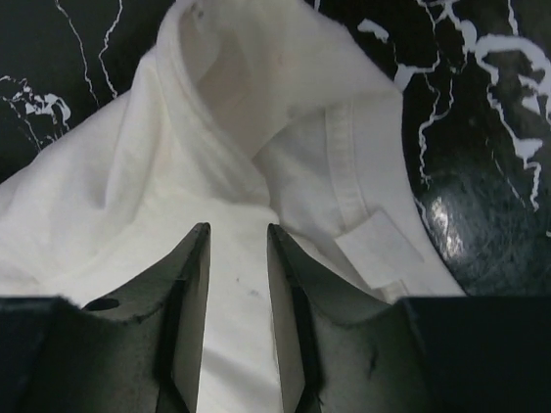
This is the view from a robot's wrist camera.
I'd like the distance from the camera to the cloth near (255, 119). Report lengths in centimetres. Roughly is fine.
16

